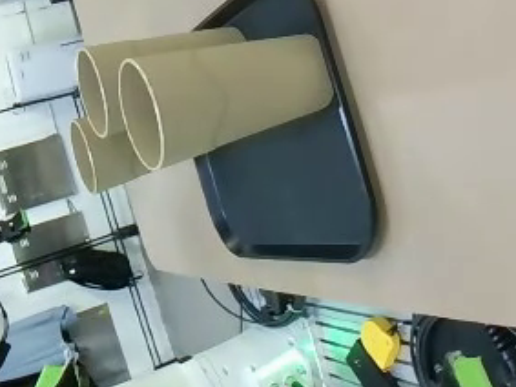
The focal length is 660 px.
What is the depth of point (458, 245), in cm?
45.6
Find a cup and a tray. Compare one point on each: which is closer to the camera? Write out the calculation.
Cup: at (194, 101), depth ≈ 46.0 cm
Tray: at (287, 188), depth ≈ 65.1 cm
Compare the depths: 46.0 < 65.1
Closer: cup
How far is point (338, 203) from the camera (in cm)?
57.7
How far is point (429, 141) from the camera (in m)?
0.453
